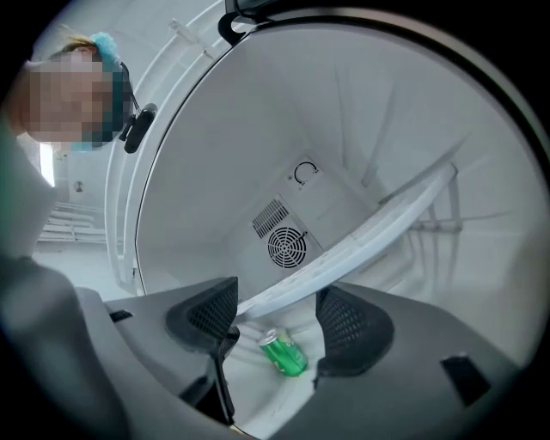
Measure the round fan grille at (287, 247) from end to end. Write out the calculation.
Physical size: about 8.3 cm
Edge pixels: (287, 227), (287, 268)
Size in pixels = 268 - 227 = 41 px
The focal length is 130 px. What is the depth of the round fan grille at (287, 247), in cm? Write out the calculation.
Distance = focal length * physical size / size in pixels = 130 * 8.3 / 41 = 26.3 cm
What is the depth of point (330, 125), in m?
0.120
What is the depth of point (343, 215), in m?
0.209
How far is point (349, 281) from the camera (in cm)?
19.6
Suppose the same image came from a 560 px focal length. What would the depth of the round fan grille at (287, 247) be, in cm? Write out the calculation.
Distance = focal length * physical size / size in pixels = 560 * 8.3 / 41 = 113.4 cm
